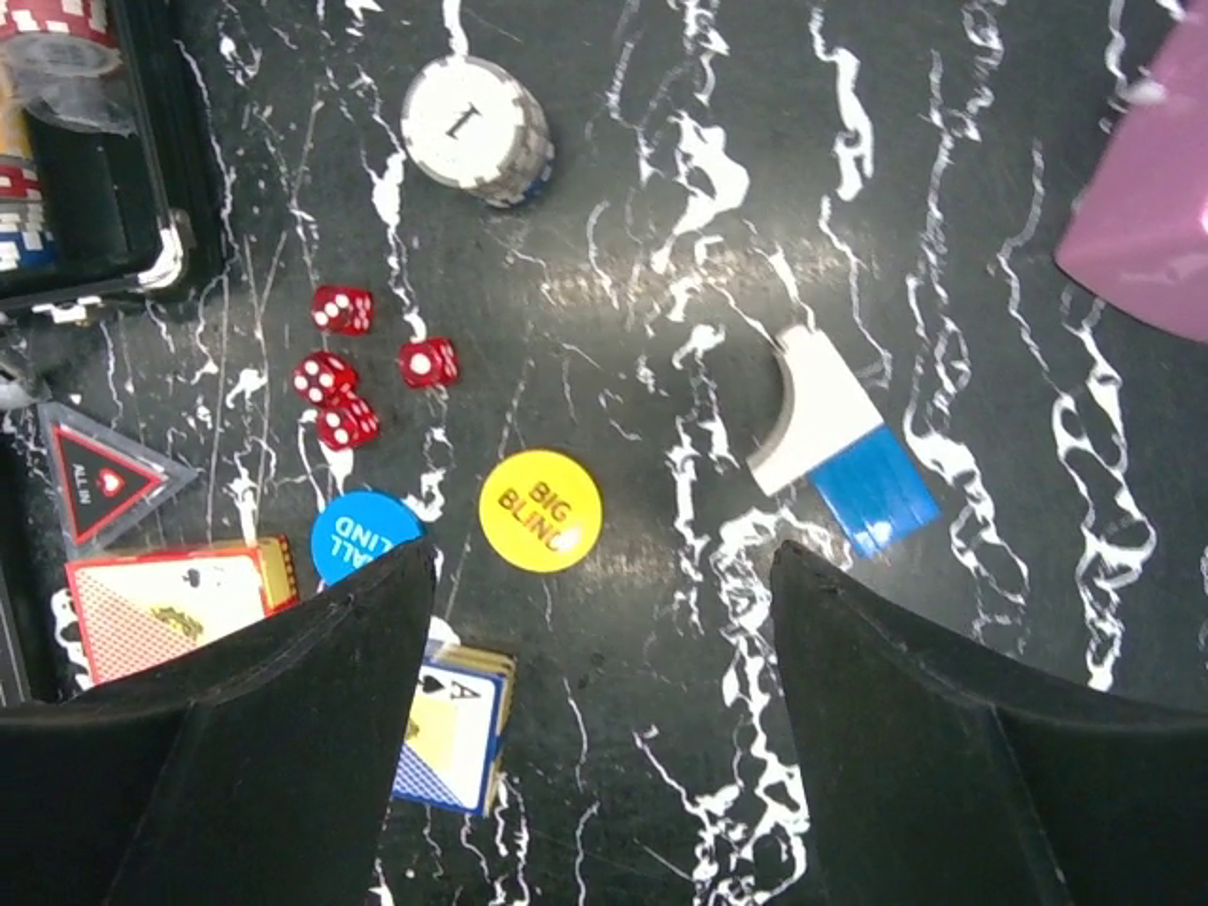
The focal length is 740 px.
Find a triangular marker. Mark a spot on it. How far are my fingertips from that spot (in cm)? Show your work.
Where the fingertips would meet: at (597, 559), depth: about 14.9 cm
Triangular marker: at (110, 480), depth: about 31.6 cm
Forward = object depth - fingertip depth = 31.6 - 14.9 = 16.7 cm
Right of the fingertips: about -21.2 cm
Down from the fingertips: about -1.1 cm
Total distance = sqrt(forward^2 + right^2 + down^2) = sqrt(16.7^2 + (-21.2)^2 + (-1.1)^2) = 27.0 cm
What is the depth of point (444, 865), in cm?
34.2
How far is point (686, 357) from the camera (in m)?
0.29
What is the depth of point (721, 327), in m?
0.29
